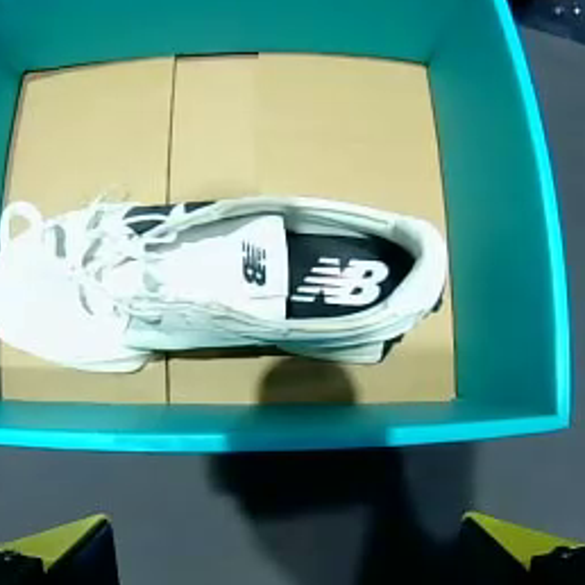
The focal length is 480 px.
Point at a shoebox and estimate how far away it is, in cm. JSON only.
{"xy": [198, 66], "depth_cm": 33.8}
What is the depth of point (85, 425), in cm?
22.3
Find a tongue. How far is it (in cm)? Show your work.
Location: (227, 261)
Opposite edges: (159, 267), (286, 267)
Apparent size = 286 - 159 = 127 px
Real size: about 6.5 cm
Depth = focal length * real size / apparent size = 480 * 6.5 / 127 = 24.6 cm
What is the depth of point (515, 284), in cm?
25.4
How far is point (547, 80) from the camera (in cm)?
36.7
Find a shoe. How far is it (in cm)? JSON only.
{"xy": [103, 284], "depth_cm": 23.8}
